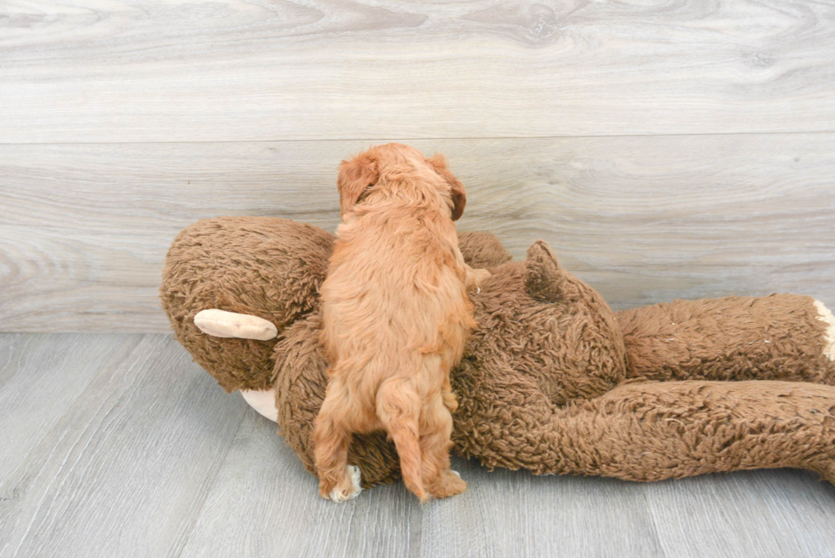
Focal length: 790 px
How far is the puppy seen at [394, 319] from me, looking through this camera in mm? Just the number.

649

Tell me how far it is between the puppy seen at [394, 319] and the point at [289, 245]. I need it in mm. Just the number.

165

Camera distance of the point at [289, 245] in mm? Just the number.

758

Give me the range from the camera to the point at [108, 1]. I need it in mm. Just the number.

816

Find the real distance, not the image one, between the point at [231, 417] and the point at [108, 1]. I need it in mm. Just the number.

453

